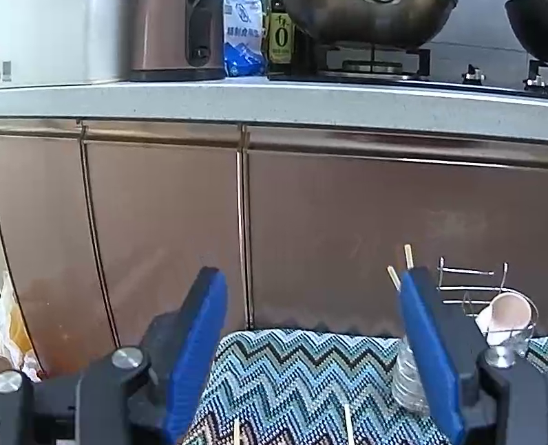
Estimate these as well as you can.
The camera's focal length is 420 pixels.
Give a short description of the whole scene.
This is a kitchen, seen from between the fingers of a gripper. Shiny brownish cabinet fronts sit below a grey counter that holds a stove, cookware and a few containers. In front of the cabinets is a zigzag-patterned cloth with a clear container, some thin sticks and a wire rack holding a pale cup.
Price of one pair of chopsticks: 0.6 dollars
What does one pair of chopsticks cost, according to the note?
One pair of chopsticks costs 0.6 dollars.
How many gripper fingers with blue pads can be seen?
Two fingers.
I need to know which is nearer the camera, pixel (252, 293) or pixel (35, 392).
Pixel (35, 392)
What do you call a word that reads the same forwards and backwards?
A word that reads the same in both directions is called a palindrome.
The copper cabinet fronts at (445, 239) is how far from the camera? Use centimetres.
Roughly 50.4 centimetres
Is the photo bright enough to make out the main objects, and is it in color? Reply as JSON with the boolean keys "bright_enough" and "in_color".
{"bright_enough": true, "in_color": true}
